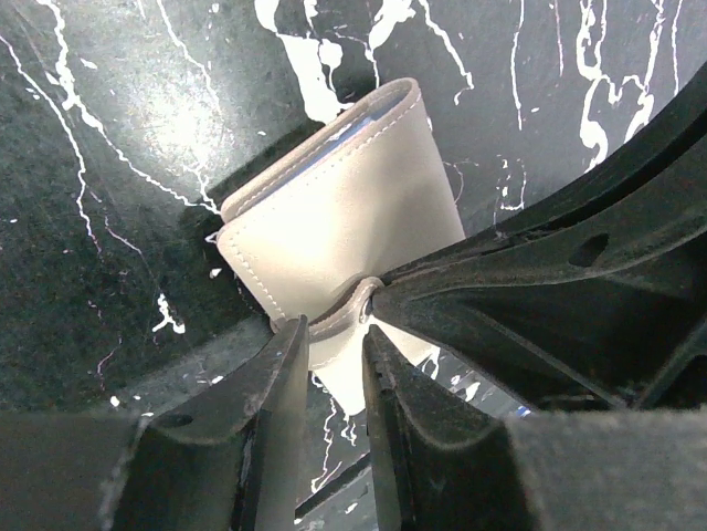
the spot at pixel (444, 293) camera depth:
0.139 m
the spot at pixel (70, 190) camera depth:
0.114 m
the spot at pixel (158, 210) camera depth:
0.129 m
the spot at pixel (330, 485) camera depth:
0.239 m
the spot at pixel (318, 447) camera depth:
0.215 m
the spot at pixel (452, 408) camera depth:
0.079 m
